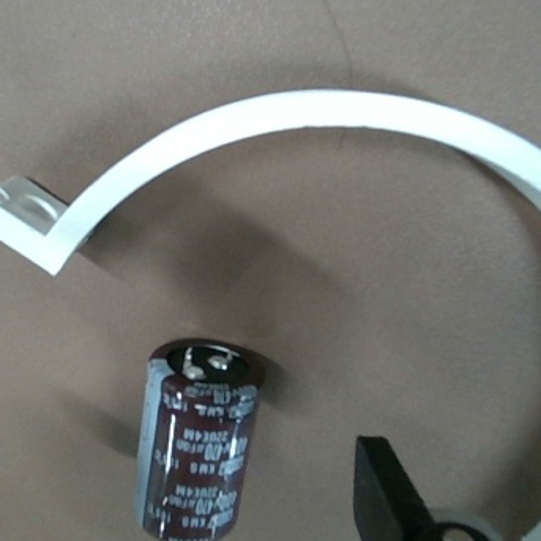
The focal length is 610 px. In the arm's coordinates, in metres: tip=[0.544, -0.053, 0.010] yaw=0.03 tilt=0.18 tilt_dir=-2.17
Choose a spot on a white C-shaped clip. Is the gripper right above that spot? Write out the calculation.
White C-shaped clip: at (382, 114)
Where the gripper would land: (174, 469)
Offset right in the picture ≈ 0.049 m
Offset up in the picture ≈ 0.094 m
Picture right, in the arm's axes = (cos(yaw), sin(yaw)) = (cos(0.03), sin(0.03)) = (1.000, 0.030)
Picture up, in the arm's axes = (-sin(yaw), cos(yaw)) = (-0.030, 1.000)
Move = offset right × picture right + offset up × picture up = 0.049 × (1.000, 0.030) + 0.094 × (-0.030, 1.000) = (0.046, 0.095) m
Goal = tip + move = (0.544, -0.053) + (0.046, 0.095) = (0.590, 0.042) m
Distance to move = √(0.046² + 0.095²) = 0.106 m
Lined up (within 0.02 m)? 0.106 ≥ 0.02, so no
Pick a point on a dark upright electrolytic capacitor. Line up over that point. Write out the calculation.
Dark upright electrolytic capacitor: at (201, 445)
Where the gripper would land: (174, 469)
Offset right in the picture ≈ 0.009 m
Offset up in the picture ≈ 0.015 m
Picture right, in the arm's axes = (cos(yaw), sin(yaw)) = (cos(0.03), sin(0.03)) = (1.000, 0.030)
Picture up, in the arm's axes = (-sin(yaw), cos(yaw)) = (-0.030, 1.000)
Move = offset right × picture right + offset up × picture up = 0.009 × (1.000, 0.030) + 0.015 × (-0.030, 1.000) = (0.009, 0.015) m
Goal = tip + move = (0.544, -0.053) + (0.009, 0.015) = (0.553, -0.038) m
Distance to move = √(0.009² + 0.015²) = 0.017 m
Lined up before moving (within 0.02 m)? 0.017 < 0.02, so yes
